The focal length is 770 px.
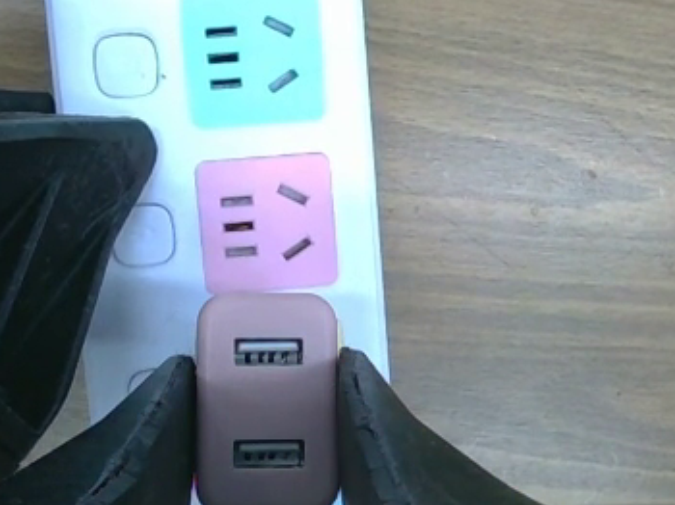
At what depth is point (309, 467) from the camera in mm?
133

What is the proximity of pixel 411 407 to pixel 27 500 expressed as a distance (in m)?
0.165

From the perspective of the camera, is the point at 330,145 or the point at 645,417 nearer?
the point at 330,145

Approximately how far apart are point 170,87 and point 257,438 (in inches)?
3.73

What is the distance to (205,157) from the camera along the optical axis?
7.44 inches

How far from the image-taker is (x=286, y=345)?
0.452 ft

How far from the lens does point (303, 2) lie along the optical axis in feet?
0.620

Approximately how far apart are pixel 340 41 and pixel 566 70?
0.078 meters

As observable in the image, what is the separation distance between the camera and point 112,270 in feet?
0.618

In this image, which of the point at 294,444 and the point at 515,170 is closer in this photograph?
the point at 294,444

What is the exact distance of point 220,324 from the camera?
13.6 cm

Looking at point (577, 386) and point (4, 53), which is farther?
point (577, 386)

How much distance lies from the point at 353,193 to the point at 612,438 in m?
0.120

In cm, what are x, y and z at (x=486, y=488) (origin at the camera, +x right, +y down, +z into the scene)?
(1.6, 2.5, 8.2)

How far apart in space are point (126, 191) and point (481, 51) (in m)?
0.114

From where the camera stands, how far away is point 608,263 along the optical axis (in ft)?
0.779

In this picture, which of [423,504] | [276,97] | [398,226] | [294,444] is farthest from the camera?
[398,226]

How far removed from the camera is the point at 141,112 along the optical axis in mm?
186

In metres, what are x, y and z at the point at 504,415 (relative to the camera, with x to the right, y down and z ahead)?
(0.051, 0.050, 0.237)

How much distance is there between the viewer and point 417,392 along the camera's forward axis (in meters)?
0.232

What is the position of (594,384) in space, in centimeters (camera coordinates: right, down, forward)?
(8.0, 4.1, 24.0)

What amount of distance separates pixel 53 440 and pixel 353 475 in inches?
6.16

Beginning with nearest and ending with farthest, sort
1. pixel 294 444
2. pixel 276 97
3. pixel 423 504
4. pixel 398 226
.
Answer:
pixel 423 504 → pixel 294 444 → pixel 276 97 → pixel 398 226
